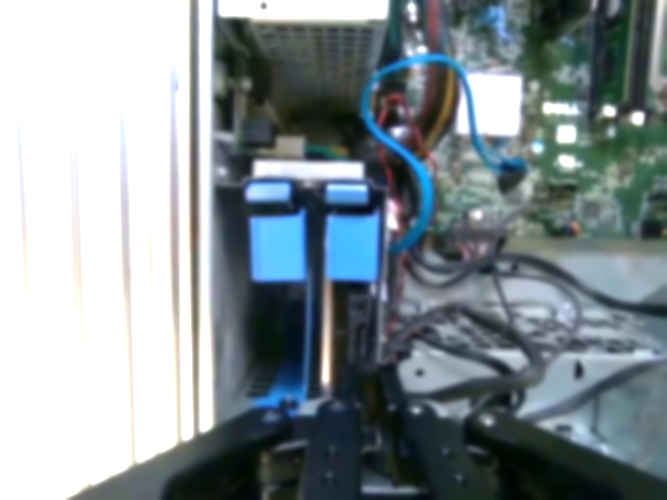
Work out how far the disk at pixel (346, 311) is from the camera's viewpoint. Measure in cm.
17.3 centimetres
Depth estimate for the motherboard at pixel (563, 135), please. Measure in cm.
29.4 centimetres
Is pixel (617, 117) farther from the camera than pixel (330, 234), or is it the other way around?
pixel (617, 117)
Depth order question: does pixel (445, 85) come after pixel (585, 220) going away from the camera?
no
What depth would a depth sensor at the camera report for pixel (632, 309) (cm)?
26.9 centimetres
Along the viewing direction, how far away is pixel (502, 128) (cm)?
29.0 centimetres
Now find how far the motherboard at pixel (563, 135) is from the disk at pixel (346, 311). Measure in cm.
22.9 centimetres
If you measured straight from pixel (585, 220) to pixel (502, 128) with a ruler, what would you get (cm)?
9.3 centimetres
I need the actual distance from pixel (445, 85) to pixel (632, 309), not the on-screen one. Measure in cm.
19.2 centimetres
